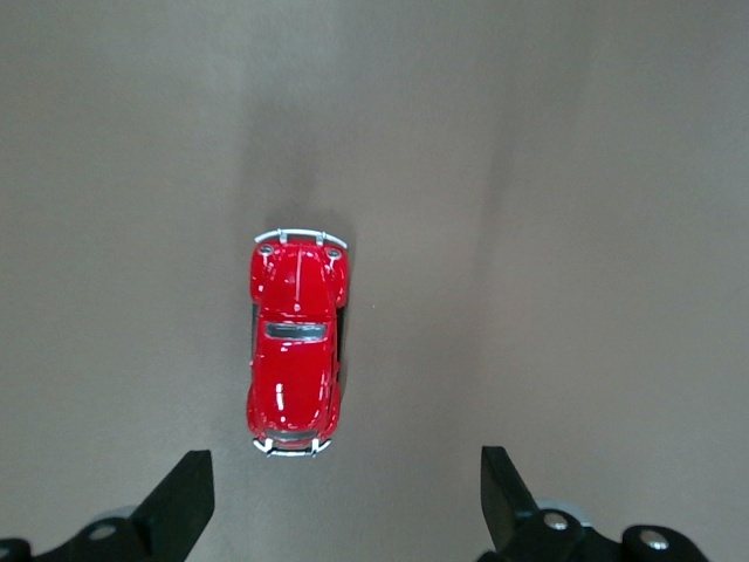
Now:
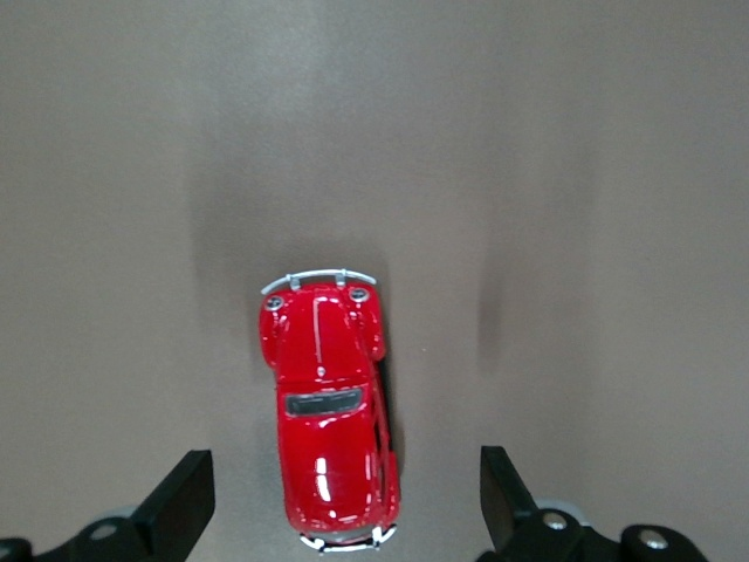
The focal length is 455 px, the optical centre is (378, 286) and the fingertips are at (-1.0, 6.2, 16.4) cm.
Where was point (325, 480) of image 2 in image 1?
[283, 392]
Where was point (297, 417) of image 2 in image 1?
[273, 339]
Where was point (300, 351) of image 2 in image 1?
[282, 290]
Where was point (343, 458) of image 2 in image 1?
[303, 376]
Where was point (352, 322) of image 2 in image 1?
[326, 275]
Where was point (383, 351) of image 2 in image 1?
[344, 301]
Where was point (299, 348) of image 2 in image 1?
[281, 288]
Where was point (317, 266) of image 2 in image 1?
[303, 226]
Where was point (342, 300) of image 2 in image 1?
[320, 256]
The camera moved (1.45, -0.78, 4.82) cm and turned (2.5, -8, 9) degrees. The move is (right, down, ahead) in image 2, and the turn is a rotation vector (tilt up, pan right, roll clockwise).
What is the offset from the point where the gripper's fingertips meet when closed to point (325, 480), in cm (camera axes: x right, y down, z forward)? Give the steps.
Same point in image 1: (283, 392)
Lens distortion: small
With the camera's turn undone = (283, 392) rotated by (-2.5, 8, -9) degrees = (366, 420)
Parallax in y = 420 - 480 = -60 px
Pixels from centre = 420 - 286 = 134 px
Depth = (focal length · move down - pixels from centre · move ahead) / parallax = (455 · (-0.78) - 134 · 4.82) / (-60) = (-354.9 - 645.88) / (-60) = -1000.78 / (-60) = 16.7 cm
Right of the camera = (x - centre x) · depth / focal length = (325 - 378) · 16.7 / 455 = -1.9 cm
Down from the camera = (y - centre y) · depth / focal length = (480 - 286) · 16.7 / 455 = 7.1 cm
From the fingertips = (right, down, depth) - fingertips = (-1.9, 7.1, 16.7) - (-1.0, 6.2, 16.4) = (-0.9, 0.9, 0.3) cm
Would closing now pinch that exact spot? yes
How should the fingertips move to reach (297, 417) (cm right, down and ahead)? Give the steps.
Same point in image 1: (273, 339)
Lens distortion: small
With the camera's turn undone = (273, 339) rotated by (-2.5, 8, -9) degrees = (348, 369)
Parallax in x = 348 - 297 = 51 px
Pixels from centre = 348 - 378 = -30 px
Depth = (focal length · move right - pixels from centre · move ahead) / parallax = (455 · 1.45 - (-30) · 4.82) / 51 = (659.75 - (-144.6)) / 51 = 804.35 / 51 = 15.8 cm
Right of the camera = (x - centre x) · depth / focal length = (297 - 378) · 15.8 / 455 = -2.8 cm
Down from the camera = (y - centre y) · depth / focal length = (417 - 286) · 15.8 / 455 = 4.5 cm
From the fingertips = (right, down, depth) - fingertips = (-2.8, 4.5, 15.8) - (-1.0, 6.2, 16.4) = (-1.8, -1.7, -0.6) cm
Would closing now pinch that exact spot? maybe
